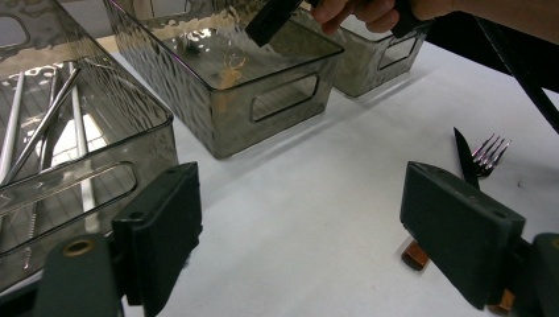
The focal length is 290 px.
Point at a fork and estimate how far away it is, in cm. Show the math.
Position in the image: (485, 155)
Edge pixels: (481, 145), (497, 162)
Size in the image = sqrt((497 - 481)**2 + (162 - 145)**2) = 23 px
Actual size ~ 2.5 cm
Distance from the camera = focal length * actual size / size in the image = 290 * 2.5 / 23 = 31.5 cm
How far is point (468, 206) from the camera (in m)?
0.070
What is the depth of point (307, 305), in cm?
18.7
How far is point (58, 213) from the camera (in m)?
0.208
